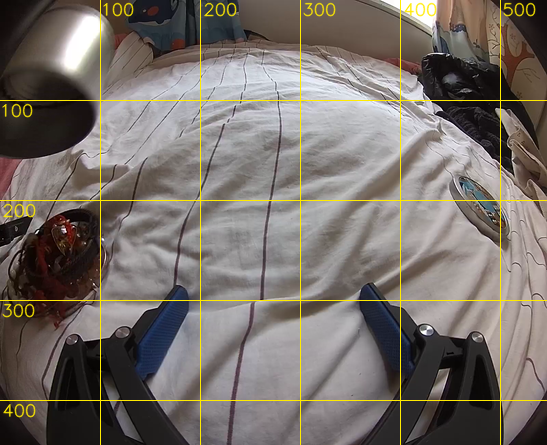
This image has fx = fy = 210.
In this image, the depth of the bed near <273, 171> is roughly 16 cm.
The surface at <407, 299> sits 9 cm from the camera.
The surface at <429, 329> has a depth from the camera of 6 cm.
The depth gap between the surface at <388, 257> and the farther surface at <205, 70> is 33 cm.
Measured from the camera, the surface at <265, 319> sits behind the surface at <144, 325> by 2 cm.
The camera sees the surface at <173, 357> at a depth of 7 cm.
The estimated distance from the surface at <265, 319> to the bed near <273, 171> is 11 cm.
